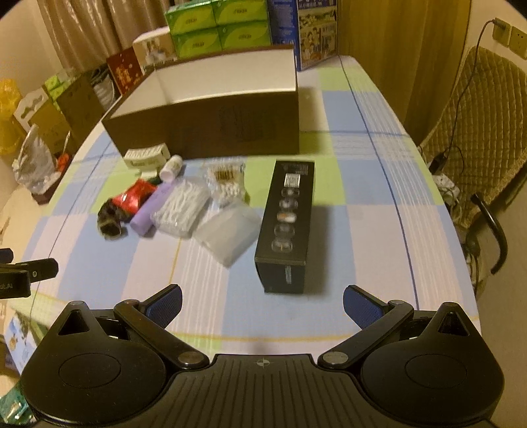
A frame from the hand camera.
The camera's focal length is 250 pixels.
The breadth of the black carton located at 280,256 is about 0.043 meters.
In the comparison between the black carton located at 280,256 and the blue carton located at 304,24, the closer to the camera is the black carton.
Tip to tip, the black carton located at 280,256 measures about 0.142 meters.
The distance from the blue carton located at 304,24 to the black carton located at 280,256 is 0.616 meters.
